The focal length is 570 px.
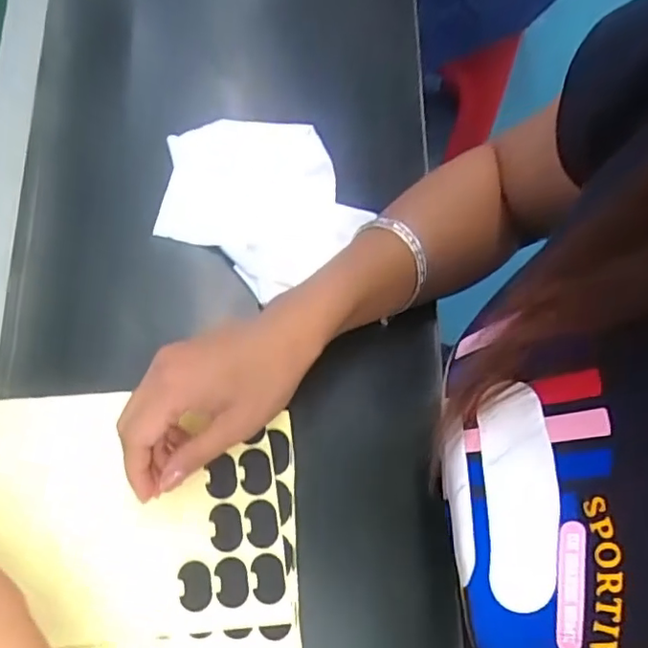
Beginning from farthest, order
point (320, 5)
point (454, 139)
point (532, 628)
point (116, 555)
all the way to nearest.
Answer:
point (454, 139)
point (320, 5)
point (116, 555)
point (532, 628)

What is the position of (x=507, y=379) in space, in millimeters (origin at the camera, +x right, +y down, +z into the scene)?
(82, 28, 276)

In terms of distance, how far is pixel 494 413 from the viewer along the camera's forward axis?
0.920ft

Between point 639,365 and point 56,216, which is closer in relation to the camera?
point 639,365

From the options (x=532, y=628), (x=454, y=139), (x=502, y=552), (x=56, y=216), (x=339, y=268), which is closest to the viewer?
(x=532, y=628)

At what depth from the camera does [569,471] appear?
255 mm

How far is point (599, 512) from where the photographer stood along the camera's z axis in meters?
0.237

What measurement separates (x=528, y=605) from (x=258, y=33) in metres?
0.744

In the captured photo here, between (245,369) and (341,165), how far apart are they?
228 millimetres

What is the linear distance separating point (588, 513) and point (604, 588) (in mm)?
29

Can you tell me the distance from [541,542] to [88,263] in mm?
369

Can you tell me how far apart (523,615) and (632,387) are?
0.103 m

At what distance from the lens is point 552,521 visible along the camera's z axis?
252 mm

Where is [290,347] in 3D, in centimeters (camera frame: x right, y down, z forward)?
(-2.0, 1.5, 32.3)

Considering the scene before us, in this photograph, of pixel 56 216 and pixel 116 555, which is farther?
pixel 56 216

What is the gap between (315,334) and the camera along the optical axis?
0.335 metres

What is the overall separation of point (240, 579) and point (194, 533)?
39 mm

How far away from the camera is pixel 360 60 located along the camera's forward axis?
0.865 meters

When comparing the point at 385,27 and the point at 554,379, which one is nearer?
the point at 554,379

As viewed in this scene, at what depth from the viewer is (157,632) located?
298mm

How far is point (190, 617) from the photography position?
1.005 ft

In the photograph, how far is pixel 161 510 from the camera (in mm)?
327

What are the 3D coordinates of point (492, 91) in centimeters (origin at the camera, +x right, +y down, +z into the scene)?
(26.7, -37.2, 107.2)
